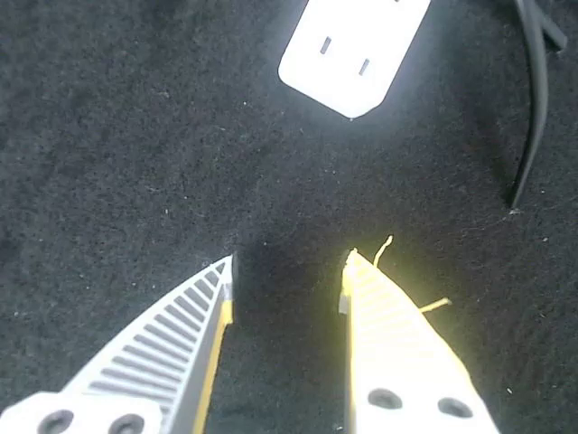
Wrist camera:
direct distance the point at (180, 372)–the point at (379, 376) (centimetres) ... 4
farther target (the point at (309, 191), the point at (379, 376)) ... point at (309, 191)
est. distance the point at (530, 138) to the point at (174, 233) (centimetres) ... 12
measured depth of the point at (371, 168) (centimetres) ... 14
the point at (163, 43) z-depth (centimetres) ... 13
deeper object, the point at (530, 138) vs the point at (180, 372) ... point at (530, 138)
